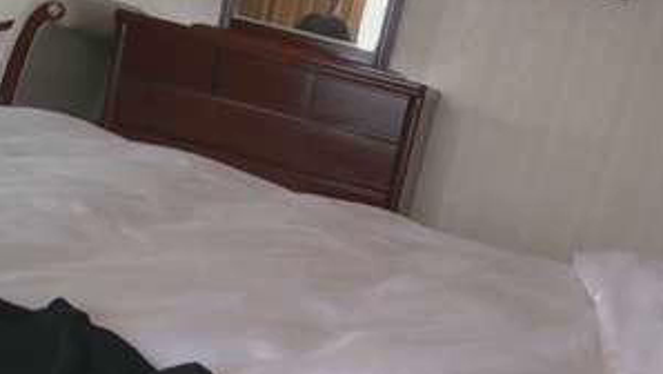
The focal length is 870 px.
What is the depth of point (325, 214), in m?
1.385
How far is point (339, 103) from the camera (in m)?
3.120
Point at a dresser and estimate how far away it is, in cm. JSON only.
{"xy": [303, 119], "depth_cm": 314.2}
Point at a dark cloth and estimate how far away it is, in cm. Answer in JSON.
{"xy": [319, 23], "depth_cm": 350.4}
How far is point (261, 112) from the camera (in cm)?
315.2
